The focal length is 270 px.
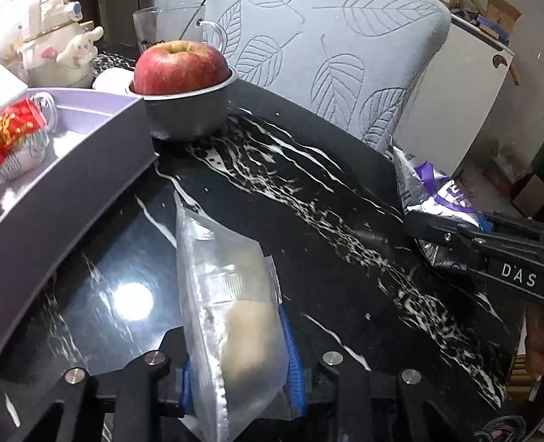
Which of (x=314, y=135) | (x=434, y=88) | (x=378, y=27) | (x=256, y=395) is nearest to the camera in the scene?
(x=256, y=395)

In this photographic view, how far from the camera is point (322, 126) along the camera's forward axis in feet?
0.878

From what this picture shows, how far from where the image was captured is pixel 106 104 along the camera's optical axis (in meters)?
0.177

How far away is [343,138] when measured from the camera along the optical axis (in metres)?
0.259

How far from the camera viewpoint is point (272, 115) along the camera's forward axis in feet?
0.875

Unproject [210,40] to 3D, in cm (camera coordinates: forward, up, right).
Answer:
(41.2, 34.3, -10.4)

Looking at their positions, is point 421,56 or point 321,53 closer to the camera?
point 421,56

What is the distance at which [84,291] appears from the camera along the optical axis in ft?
0.415

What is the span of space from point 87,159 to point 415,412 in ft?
0.643

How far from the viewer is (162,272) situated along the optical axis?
14.4 centimetres

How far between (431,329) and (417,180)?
3.90 inches

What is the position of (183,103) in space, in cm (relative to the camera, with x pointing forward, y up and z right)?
(17.6, 8.7, -6.2)

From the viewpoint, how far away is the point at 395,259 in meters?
0.172

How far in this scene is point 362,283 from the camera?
0.157 metres

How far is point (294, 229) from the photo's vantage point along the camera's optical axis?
0.578 ft

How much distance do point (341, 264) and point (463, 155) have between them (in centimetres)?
151.0

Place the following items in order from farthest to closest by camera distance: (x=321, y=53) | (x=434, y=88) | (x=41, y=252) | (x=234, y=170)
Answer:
(x=434, y=88), (x=321, y=53), (x=234, y=170), (x=41, y=252)

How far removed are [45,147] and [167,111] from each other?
0.132 meters

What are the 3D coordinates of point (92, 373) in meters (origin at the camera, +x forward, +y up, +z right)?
(0.099, -0.079, -0.091)

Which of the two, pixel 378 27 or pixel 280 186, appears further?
pixel 378 27

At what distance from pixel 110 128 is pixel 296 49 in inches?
13.47

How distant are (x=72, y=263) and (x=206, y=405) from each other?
0.137 metres

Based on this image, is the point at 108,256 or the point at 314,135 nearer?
the point at 108,256
